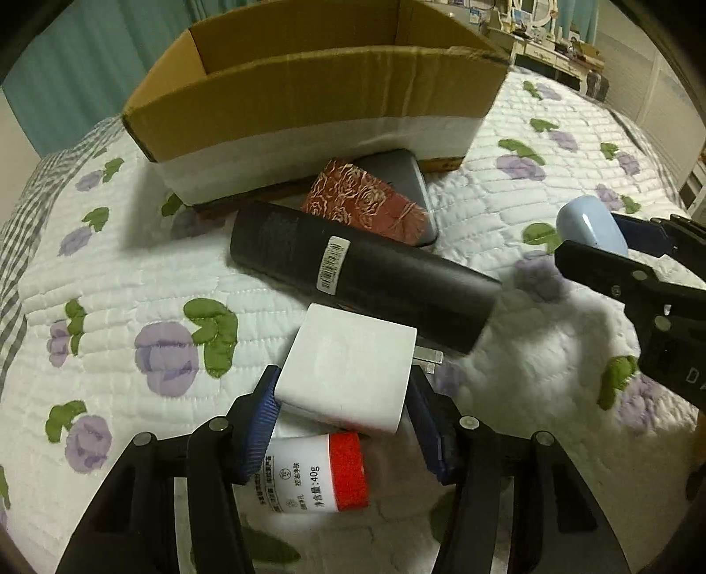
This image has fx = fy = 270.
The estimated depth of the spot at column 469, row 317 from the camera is 12.2 centimeters.
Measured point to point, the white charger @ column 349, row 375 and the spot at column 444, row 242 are 11.2 centimeters apart.
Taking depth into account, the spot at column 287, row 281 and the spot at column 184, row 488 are 12.9 centimeters apart.
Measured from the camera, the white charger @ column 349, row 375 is 10.1 centimeters away.
